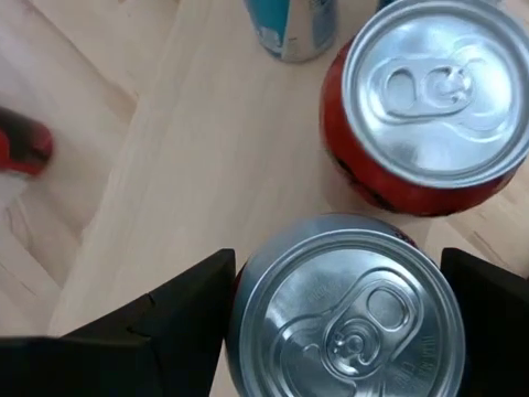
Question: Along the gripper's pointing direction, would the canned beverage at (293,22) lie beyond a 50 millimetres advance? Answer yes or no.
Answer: Yes

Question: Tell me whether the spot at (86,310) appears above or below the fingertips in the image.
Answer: The spot at (86,310) appears below the fingertips in the image.

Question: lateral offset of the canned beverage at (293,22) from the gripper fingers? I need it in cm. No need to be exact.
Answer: For the canned beverage at (293,22): 2 centimetres left.

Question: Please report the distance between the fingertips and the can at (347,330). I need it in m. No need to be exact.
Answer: Looks like 0.03 metres.

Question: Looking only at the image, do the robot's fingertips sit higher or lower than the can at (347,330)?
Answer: In the image, the robot's fingertips appear higher than the can at (347,330).

